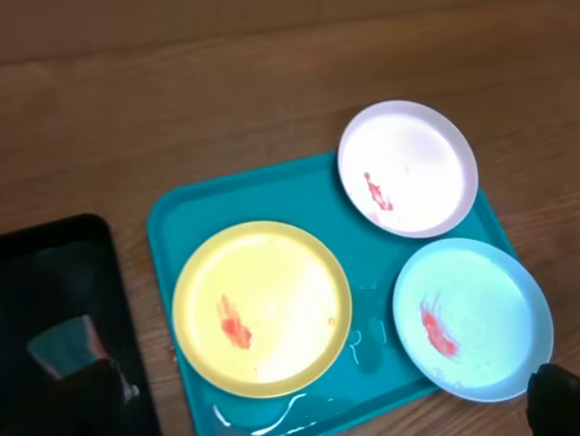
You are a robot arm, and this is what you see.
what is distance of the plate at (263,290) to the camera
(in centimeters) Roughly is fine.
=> 46 cm
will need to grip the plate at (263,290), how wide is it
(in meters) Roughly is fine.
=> 0.19 m
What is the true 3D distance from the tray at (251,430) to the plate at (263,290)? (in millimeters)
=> 141 mm
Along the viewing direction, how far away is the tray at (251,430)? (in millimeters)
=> 412 mm
